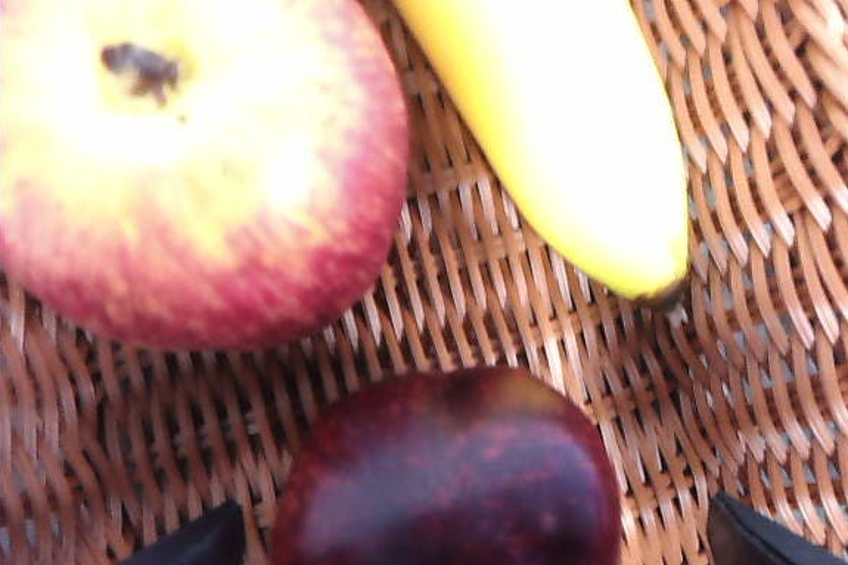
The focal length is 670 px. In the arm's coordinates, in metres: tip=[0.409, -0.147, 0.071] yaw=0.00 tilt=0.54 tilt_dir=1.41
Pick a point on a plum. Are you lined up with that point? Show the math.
Plum: at (449, 534)
Where the gripper would land: (484, 515)
Offset right in the picture ≈ -0.008 m
Offset up in the picture ≈ -0.001 m
Picture right, in the arm's axes = (cos(yaw), sin(yaw)) = (cos(0.00), sin(0.00)) = (1.000, 0.000)
Picture up, in the arm's axes = (-sin(yaw), cos(yaw)) = (0.000, 1.000)
Move = offset right × picture right + offset up × picture up = -0.008 × (1.000, 0.000) + (-0.001) × (0.000, 1.000) = (-0.008, -0.001) m
New position = tip + move = (0.409, -0.147) + (-0.008, -0.001) = (0.401, -0.148) m
Length of the move = √((-0.008)² + (-0.001)²) = 0.008 m
Lined up (within 0.02 m)? 0.008 < 0.02, so yes
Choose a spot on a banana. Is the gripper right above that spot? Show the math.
Banana: at (564, 133)
Where the gripper would land: (484, 515)
Offset right in the picture ≈ 0.015 m
Offset up in the picture ≈ 0.073 m
Picture right, in the arm's axes = (cos(yaw), sin(yaw)) = (cos(0.00), sin(0.00)) = (1.000, 0.000)
Picture up, in the arm's axes = (-sin(yaw), cos(yaw)) = (0.000, 1.000)
Move = offset right × picture right + offset up × picture up = 0.015 × (1.000, 0.000) + 0.073 × (0.000, 1.000) = (0.015, 0.073) m
New position = tip + move = (0.409, -0.147) + (0.015, 0.073) = (0.424, -0.074) m
Length of the move = √(0.015² + 0.073²) = 0.075 m
Lined up (within 0.02 m)? 0.075 ≥ 0.02, so no
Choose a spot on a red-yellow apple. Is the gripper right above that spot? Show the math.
Red-yellow apple: at (188, 163)
Where the gripper would land: (484, 515)
Offset right in the picture ≈ -0.044 m
Offset up in the picture ≈ 0.050 m
Picture right, in the arm's axes = (cos(yaw), sin(yaw)) = (cos(0.00), sin(0.00)) = (1.000, 0.000)
Picture up, in the arm's axes = (-sin(yaw), cos(yaw)) = (0.000, 1.000)
Move = offset right × picture right + offset up × picture up = -0.044 × (1.000, 0.000) + 0.050 × (0.000, 1.000) = (-0.044, 0.050) m
New position = tip + move = (0.409, -0.147) + (-0.044, 0.050) = (0.365, -0.097) m
Length of the move = √((-0.044)² + 0.050²) = 0.067 m
Lined up (within 0.02 m)? 0.067 ≥ 0.02, so no
